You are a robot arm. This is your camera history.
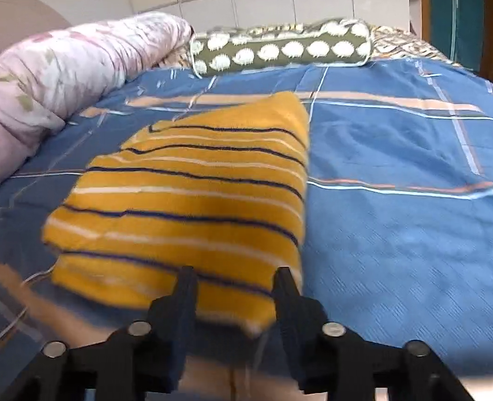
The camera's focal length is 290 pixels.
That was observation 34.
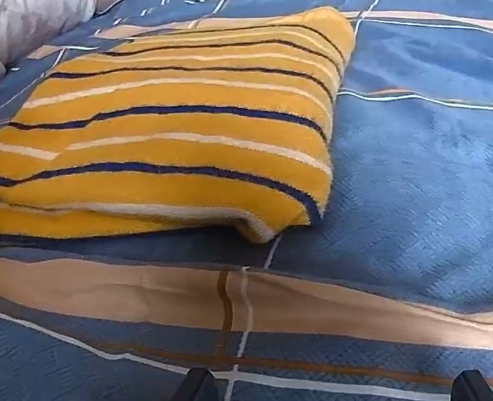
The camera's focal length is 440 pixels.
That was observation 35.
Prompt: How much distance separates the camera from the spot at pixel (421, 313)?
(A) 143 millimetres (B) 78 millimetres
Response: (A) 143 millimetres

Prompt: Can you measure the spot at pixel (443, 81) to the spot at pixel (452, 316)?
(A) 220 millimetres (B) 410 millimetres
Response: (A) 220 millimetres

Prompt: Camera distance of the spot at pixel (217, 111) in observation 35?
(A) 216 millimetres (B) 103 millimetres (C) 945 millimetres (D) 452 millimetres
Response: (A) 216 millimetres

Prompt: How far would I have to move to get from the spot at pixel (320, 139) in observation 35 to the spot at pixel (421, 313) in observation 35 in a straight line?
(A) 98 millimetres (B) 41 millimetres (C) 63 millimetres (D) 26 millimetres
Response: (A) 98 millimetres

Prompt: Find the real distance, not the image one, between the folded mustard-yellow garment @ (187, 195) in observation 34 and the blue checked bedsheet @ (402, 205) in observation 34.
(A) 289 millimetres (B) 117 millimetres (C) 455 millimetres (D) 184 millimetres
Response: (D) 184 millimetres

